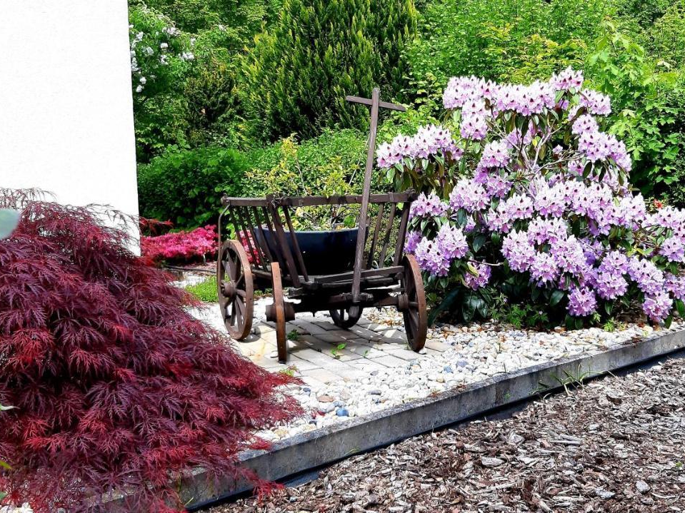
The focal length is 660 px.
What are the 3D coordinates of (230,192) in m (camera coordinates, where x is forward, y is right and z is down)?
(8.31, -1.41, -0.81)

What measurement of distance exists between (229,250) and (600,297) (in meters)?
2.46

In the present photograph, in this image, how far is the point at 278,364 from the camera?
3.68 m

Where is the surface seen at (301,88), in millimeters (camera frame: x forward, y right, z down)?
(9459, -593, -2416)

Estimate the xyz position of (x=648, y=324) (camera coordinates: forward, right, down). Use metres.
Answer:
(4.34, 2.06, 0.46)

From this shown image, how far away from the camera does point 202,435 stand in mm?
2420

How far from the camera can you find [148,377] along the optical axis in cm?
245

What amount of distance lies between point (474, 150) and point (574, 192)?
0.73 meters

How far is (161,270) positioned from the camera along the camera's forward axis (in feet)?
9.58

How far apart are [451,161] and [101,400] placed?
9.81 feet

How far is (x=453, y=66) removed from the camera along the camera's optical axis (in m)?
9.03

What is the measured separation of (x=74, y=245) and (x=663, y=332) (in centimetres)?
354

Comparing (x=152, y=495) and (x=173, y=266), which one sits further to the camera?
(x=173, y=266)

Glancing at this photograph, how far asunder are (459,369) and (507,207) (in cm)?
129

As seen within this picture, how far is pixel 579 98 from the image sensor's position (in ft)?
14.2

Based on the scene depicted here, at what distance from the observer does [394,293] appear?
4.79m

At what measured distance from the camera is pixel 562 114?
4.46 metres

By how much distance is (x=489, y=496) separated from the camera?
2.44 m

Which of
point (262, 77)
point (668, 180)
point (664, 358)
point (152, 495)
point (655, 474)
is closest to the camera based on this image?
point (152, 495)

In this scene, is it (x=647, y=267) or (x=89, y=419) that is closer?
(x=89, y=419)

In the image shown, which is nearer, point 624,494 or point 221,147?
point 624,494

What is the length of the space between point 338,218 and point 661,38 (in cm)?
796

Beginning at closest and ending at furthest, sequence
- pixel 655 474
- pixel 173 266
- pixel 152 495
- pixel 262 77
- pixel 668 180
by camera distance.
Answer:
1. pixel 152 495
2. pixel 655 474
3. pixel 668 180
4. pixel 173 266
5. pixel 262 77
